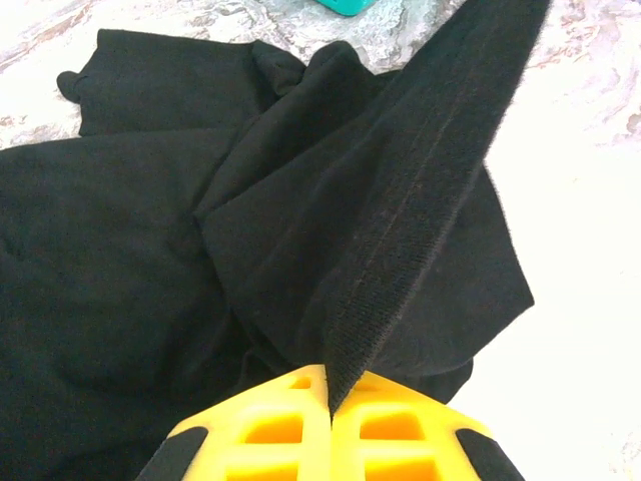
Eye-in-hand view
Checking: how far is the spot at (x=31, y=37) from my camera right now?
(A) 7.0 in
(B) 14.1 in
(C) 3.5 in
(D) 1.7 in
B
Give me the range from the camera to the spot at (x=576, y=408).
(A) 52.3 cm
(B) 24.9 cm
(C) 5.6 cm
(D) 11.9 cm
B
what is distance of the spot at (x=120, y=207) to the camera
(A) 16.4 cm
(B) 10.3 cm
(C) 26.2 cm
C
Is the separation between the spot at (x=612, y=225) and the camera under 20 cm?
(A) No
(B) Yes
A
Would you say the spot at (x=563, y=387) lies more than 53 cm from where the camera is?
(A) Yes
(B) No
B
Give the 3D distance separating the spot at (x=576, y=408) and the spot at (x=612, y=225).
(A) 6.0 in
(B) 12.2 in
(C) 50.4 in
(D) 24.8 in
A
